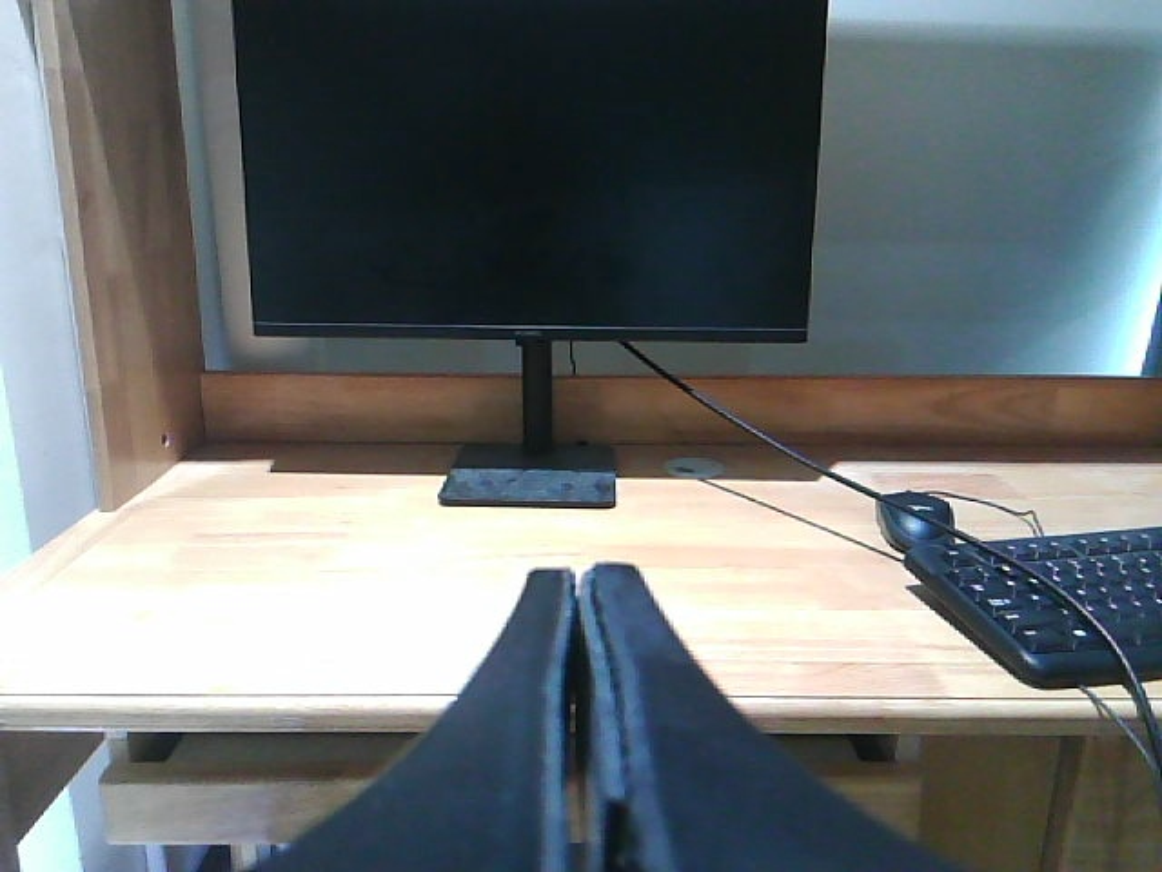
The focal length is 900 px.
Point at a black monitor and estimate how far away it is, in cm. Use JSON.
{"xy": [529, 173], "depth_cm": 84.3}
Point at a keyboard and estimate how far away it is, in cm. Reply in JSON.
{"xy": [1057, 607], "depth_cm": 61.5}
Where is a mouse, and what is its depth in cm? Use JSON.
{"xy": [912, 520], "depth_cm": 76.7}
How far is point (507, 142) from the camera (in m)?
0.838
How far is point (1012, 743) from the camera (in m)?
0.609
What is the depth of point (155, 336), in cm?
91.7
